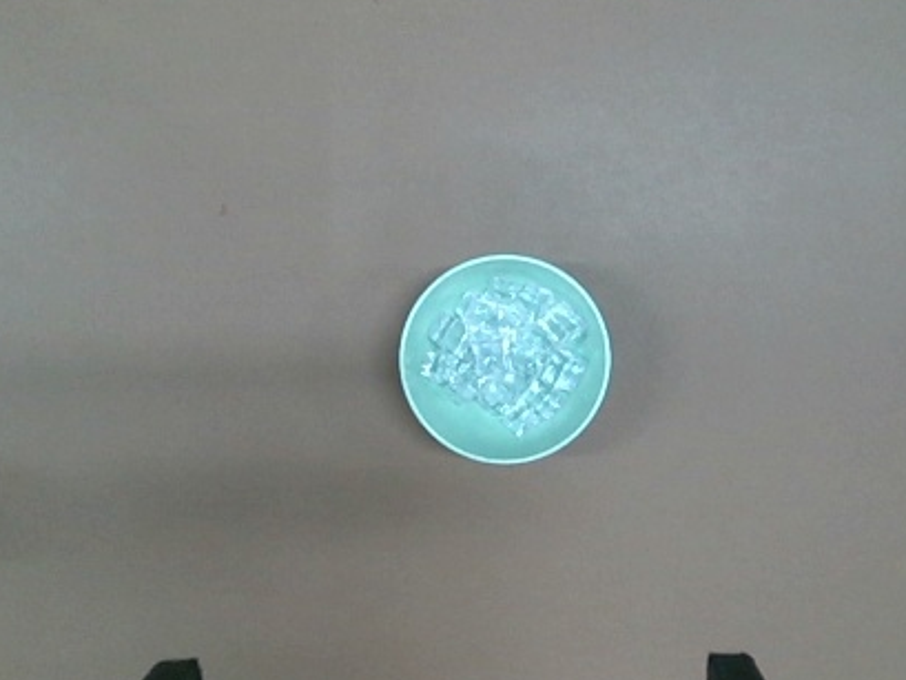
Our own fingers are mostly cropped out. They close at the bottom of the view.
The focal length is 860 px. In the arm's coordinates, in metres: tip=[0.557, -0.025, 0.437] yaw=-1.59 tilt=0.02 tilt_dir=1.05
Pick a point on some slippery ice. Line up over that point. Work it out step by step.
Slippery ice: pixel (501, 353)
Going straight down, the gripper lands at: (499, 382)
Offset right in the picture ≈ 0.002 m
Offset up in the picture ≈ 0.019 m
Picture right, in the arm's axes = (cos(yaw), sin(yaw)) = (cos(-1.59), sin(-1.59)) = (-0.019, -1.000)
Picture up, in the arm's axes = (-sin(yaw), cos(yaw)) = (1.000, -0.019)
Move = offset right × picture right + offset up × picture up = 0.002 × (-0.019, -1.000) + 0.019 × (1.000, -0.019) = (0.019, -0.002) m
Target = tip + move = (0.557, -0.025) + (0.019, -0.002) = (0.576, -0.027) m
Distance to move = √(0.019² + (-0.002)²) = 0.019 m
Lined up to begin with (within 0.02 m)? 0.019 < 0.02, so yes
